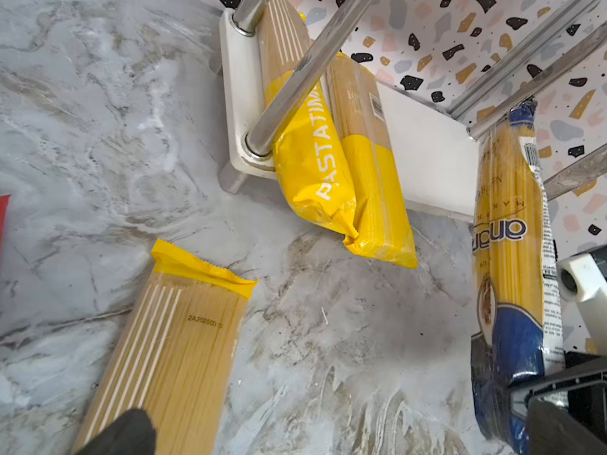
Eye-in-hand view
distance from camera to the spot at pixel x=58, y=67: 357 millimeters
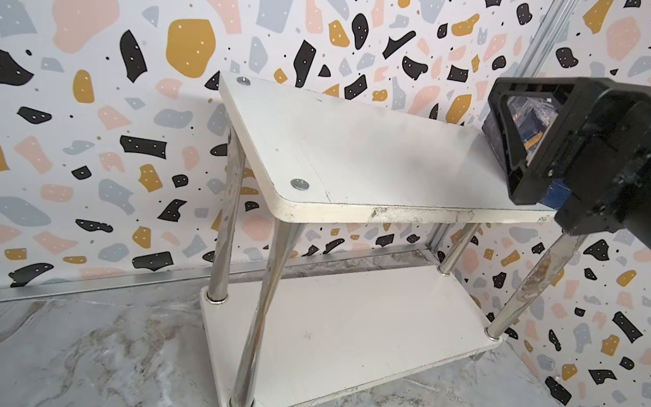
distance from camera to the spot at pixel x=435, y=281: 674 millimeters
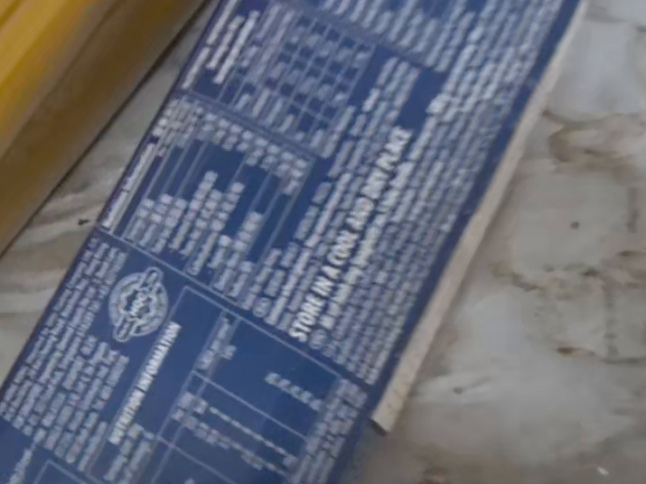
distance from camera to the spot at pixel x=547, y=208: 160 millimeters
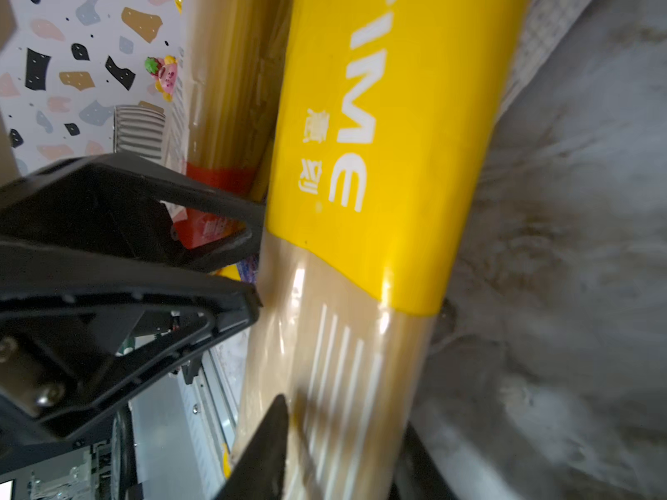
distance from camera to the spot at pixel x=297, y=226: 93 millimeters
